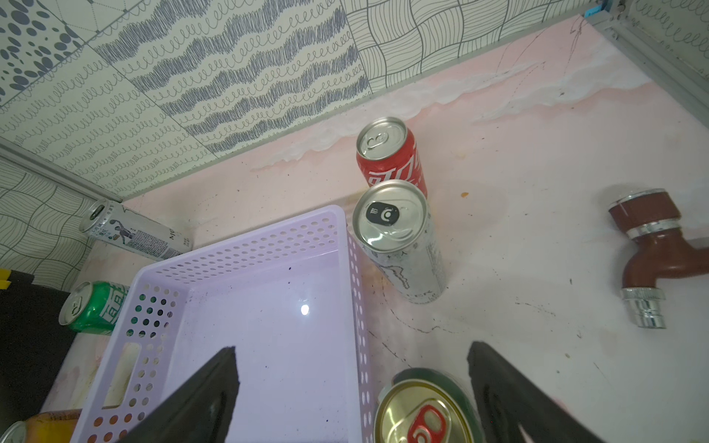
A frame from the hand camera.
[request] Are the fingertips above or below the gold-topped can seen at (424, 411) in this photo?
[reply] Above.
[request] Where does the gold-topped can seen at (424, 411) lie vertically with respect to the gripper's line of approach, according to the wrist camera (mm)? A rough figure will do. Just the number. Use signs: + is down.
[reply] +68
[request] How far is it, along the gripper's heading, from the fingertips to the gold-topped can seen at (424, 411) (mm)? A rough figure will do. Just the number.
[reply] 18
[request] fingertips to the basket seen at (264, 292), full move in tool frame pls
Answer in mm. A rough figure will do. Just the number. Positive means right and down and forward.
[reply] [-129, +167, +214]
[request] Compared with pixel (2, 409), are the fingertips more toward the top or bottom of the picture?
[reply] Top.
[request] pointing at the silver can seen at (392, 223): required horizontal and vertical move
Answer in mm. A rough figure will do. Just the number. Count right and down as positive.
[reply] [+27, -8]
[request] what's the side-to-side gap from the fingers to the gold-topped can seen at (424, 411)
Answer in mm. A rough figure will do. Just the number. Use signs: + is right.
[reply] +41
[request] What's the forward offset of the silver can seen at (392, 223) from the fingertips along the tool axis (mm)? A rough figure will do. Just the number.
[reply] 88
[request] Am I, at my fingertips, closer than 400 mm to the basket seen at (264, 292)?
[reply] Yes.
